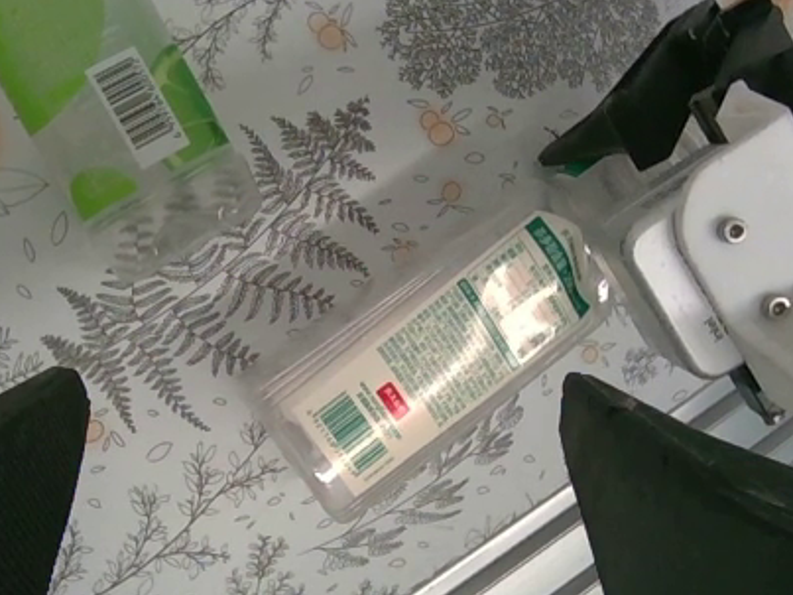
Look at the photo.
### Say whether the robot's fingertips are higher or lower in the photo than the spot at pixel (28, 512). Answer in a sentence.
The robot's fingertips are higher in the photo.

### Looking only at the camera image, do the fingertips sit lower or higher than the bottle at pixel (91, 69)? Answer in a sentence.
In the camera image, the fingertips appear lower than the bottle at pixel (91, 69).

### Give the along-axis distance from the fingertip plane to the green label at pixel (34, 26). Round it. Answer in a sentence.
Along the gripper's pointing direction, the green label at pixel (34, 26) lies ahead of the fingertips by 0.12 meters.

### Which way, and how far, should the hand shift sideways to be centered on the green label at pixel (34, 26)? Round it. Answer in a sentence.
The TCP must translate sideways to align with the green label at pixel (34, 26), by 0.09 meters to the left.

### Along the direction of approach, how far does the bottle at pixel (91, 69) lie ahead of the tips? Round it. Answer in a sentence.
Depth-wise, along the approach, the bottle at pixel (91, 69) lies in front of the fingers by 0.12 meters.

